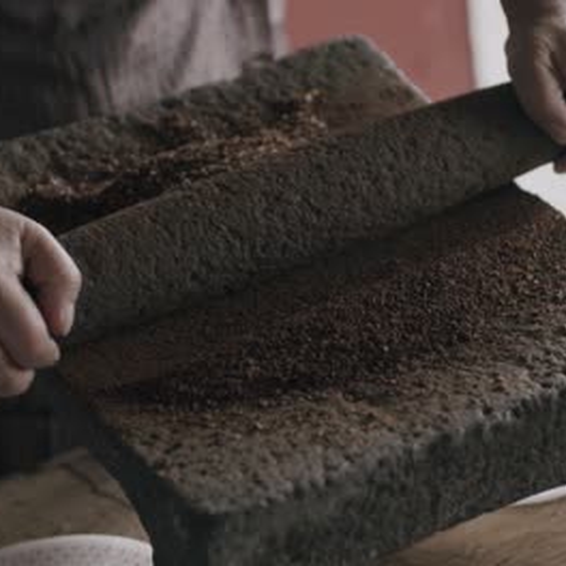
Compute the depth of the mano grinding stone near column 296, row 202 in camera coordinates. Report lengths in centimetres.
137.7

